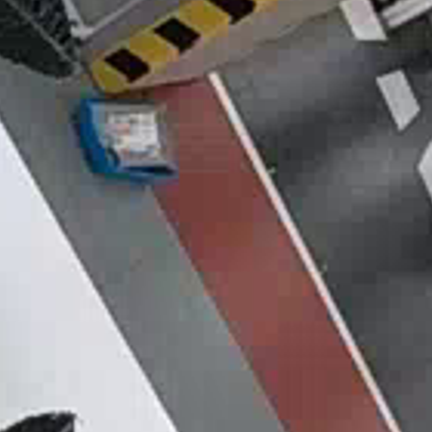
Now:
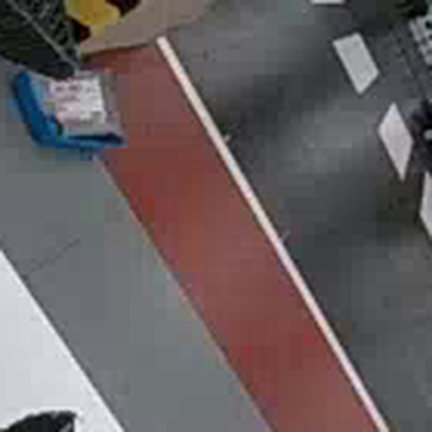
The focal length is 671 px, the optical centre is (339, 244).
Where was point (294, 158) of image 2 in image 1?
[335, 193]
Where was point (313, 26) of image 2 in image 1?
[359, 63]
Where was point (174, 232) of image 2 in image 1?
[218, 263]
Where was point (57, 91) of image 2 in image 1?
[115, 123]
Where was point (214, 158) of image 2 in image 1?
[258, 191]
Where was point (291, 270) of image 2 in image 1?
[329, 303]
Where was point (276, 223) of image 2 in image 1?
[315, 257]
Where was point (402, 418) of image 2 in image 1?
out of view
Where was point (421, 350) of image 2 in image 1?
out of view
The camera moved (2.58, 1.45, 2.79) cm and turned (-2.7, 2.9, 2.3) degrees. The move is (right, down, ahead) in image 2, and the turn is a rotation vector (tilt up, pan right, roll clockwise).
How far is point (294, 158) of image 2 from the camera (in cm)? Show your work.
Match in image 1: (335, 193)
Lens distortion: small
With the camera's turn undone = (335, 193) rotated by (2.7, -2.9, -2.3) degrees = (298, 162)
Disparity in x = 298 - 294 = 4 px, too small to triangulate
Depth by eye: about 377.1 cm
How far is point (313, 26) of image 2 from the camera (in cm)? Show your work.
Match in image 1: (359, 63)
Lens distortion: small
With the camera's turn undone = (359, 63) rotated by (2.7, -2.9, -2.3) degrees = (317, 29)
Disparity in x = 317 - 313 = 4 px, too small to triangulate
Depth by eye: about 579.4 cm
